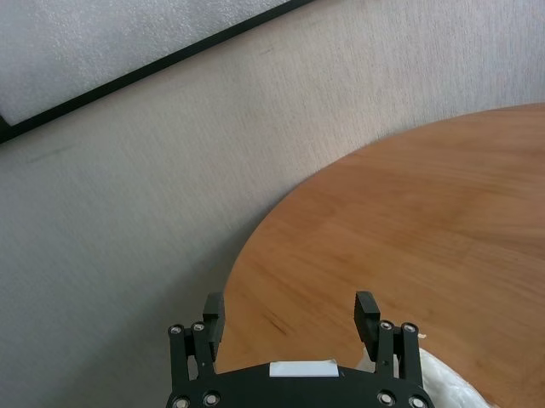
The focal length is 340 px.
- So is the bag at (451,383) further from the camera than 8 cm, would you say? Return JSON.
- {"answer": true}
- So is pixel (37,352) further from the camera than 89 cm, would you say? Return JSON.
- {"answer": false}
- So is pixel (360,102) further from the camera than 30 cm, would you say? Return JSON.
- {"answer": true}
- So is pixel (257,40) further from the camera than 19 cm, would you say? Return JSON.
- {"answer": true}
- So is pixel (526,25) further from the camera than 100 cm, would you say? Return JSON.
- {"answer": false}
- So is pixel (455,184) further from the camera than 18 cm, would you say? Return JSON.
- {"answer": true}
